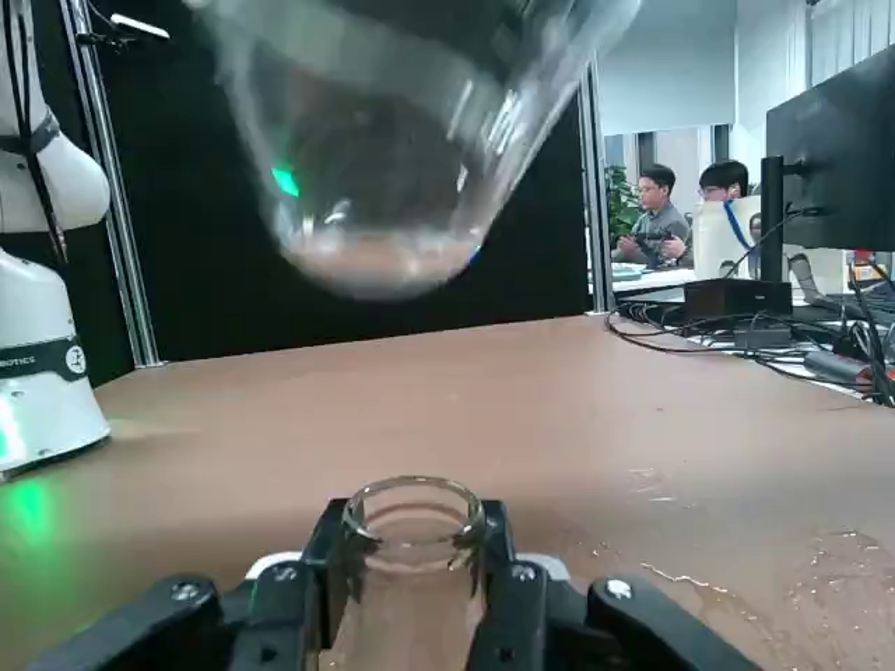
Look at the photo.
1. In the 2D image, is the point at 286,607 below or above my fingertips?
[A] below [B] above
[A] below
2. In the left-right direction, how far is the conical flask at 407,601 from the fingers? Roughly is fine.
Left by 1 millimeter.
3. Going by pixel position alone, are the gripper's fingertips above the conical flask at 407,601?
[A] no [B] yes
[B] yes
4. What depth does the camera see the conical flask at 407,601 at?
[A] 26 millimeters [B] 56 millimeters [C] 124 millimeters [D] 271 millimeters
[C] 124 millimeters
